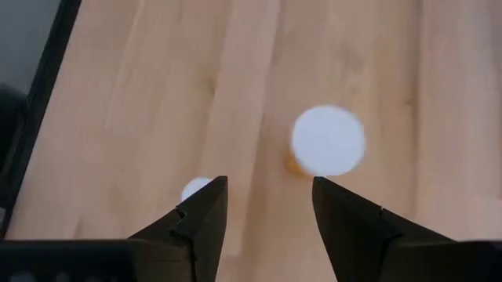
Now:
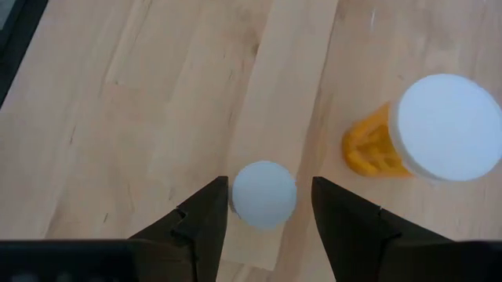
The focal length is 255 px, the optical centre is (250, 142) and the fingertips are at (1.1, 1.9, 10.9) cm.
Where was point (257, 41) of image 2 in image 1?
[214, 86]
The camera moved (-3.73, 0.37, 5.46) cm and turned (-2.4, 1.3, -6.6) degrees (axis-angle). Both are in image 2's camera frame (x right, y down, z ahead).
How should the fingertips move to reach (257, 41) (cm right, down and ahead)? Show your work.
Same point in image 1: (214, 86)
Lens distortion: small
With the camera's turn undone = (214, 86) rotated by (2.4, -1.3, 6.6) degrees = (215, 70)
Parallax in x = 215 - 257 = -42 px
Pixels from centre = 215 - 250 = -35 px
Depth = (focal length * move right - pixels from centre * move ahead) / parallax = (255 * (-3.73) - (-35) * 5.46) / (-42) = (-951.15 - (-191.1)) / (-42) = -760.05 / (-42) = 18.1 cm
Right of the camera = (x - centre x) * depth / focal length = (257 - 250) * 18.1 / 255 = 0.5 cm
Down from the camera = (y - centre y) * depth / focal length = (41 - 142) * 18.1 / 255 = -7.2 cm
Offset = (right, down, depth) - fingertips = (0.5, -7.2, 18.1) - (1.1, 1.9, 10.9) = (-0.6, -9.1, 7.2) cm
If I closed now, would that point be between the fingertips? no
